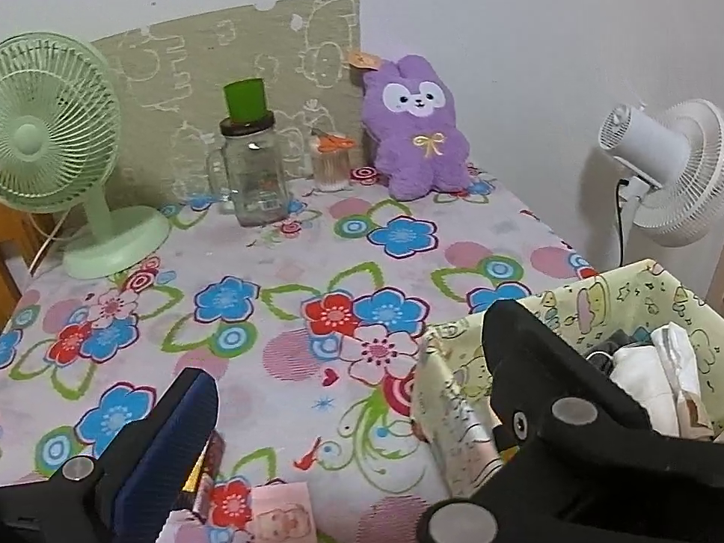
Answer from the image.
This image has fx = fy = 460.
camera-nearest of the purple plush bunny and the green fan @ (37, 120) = The green fan
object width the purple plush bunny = 11.8 cm
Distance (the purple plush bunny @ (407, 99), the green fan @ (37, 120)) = 47.2 cm
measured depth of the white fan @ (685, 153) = 67.8 cm
